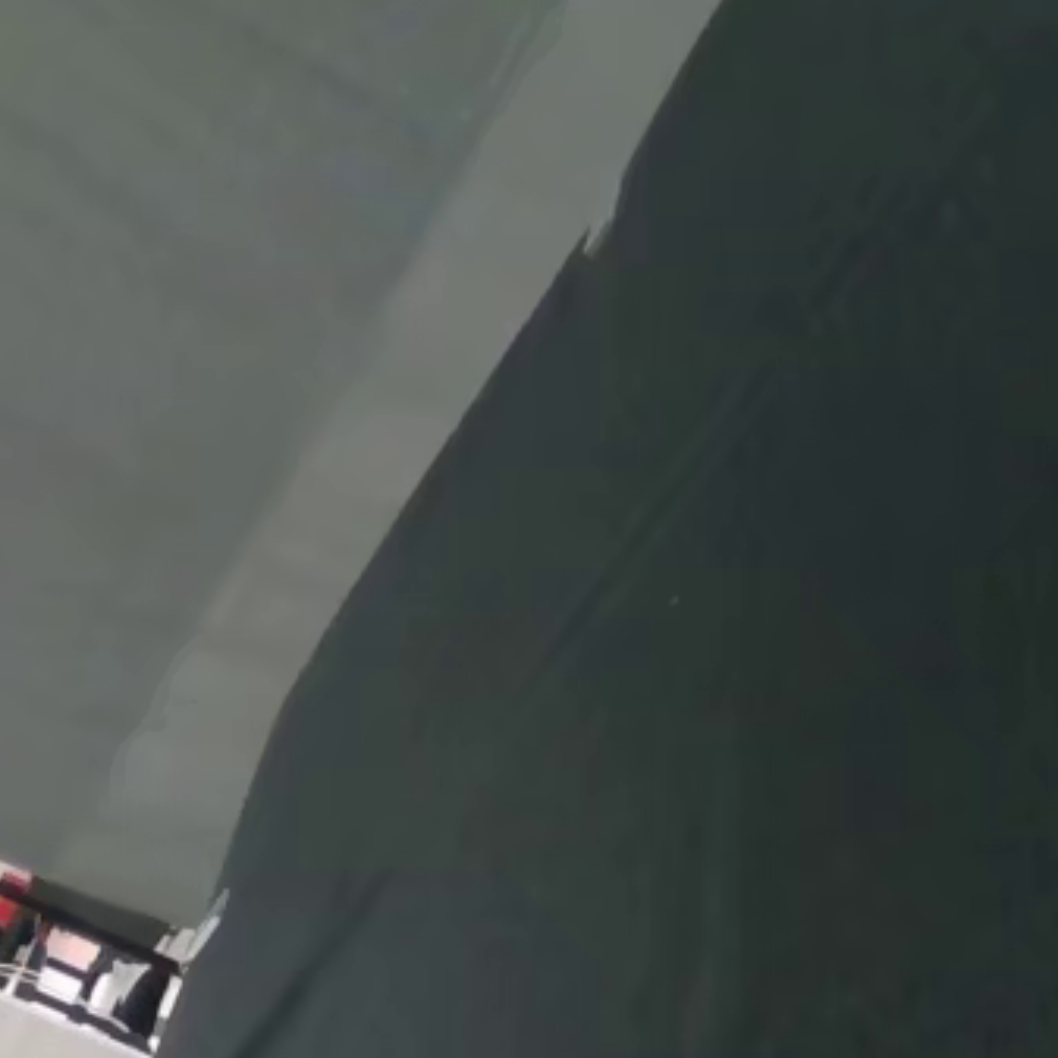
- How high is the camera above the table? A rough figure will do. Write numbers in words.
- one hundred thirteen millimetres
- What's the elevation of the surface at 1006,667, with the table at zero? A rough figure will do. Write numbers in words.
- zero millimetres
